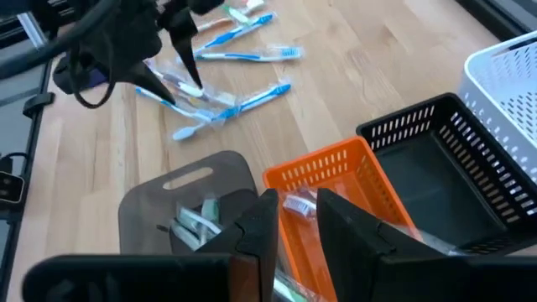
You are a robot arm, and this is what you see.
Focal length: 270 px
What's the distance from the claw tips to the white basket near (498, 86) (metres)? Roughly is fine.
0.34 meters.

Looking at this frame, should the TCP go left to align with the orange bin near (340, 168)? Write 1 for yes and 0 for no.
0

Fingertips: closer than 0.6 meters to the toothbrush near (274, 54)? Write 1 for yes and 0 for no.
1

How far off is the orange bin from whoever took this picture (metres)? Roughly is fine.
0.30 meters.

